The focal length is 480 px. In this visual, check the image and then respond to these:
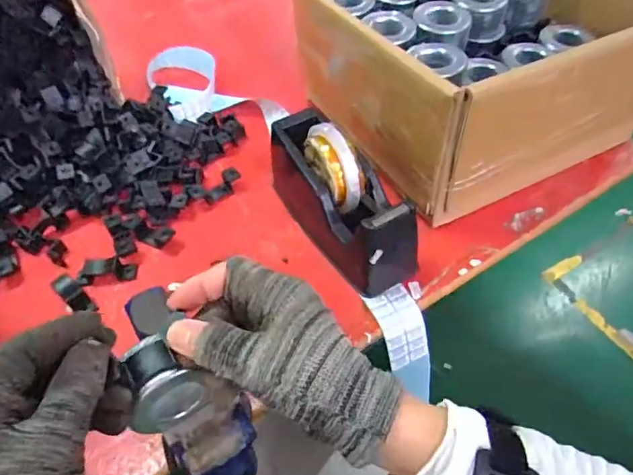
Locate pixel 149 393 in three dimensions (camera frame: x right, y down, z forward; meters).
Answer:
(-0.100, 0.093, 0.287)

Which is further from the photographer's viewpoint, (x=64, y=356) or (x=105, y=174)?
(x=105, y=174)

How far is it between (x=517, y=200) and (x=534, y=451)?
0.36 metres

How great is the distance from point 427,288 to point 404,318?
4.0cm

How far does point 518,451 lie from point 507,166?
335 mm

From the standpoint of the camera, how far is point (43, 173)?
57.7cm

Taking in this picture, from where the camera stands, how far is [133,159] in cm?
58.4

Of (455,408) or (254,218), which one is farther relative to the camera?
(254,218)

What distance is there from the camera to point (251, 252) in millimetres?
533

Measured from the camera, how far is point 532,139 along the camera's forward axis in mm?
497

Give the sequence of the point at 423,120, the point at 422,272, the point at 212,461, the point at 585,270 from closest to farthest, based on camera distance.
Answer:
the point at 212,461
the point at 423,120
the point at 422,272
the point at 585,270

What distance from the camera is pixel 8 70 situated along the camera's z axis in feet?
1.94

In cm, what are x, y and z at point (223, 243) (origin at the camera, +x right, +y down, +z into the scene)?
(-10.5, 0.7, 54.1)

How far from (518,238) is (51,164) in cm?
54.7

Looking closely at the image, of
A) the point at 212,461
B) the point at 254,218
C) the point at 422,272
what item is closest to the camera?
the point at 212,461

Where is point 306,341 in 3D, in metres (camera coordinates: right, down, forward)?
(-0.005, 0.055, 0.253)

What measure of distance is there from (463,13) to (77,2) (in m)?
0.43

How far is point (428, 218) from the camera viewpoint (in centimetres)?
52.8

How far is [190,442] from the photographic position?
12.46 inches

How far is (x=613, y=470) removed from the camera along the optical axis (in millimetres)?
260

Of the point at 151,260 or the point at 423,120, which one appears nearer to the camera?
the point at 423,120

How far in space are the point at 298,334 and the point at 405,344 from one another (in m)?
0.24

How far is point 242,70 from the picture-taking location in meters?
0.85
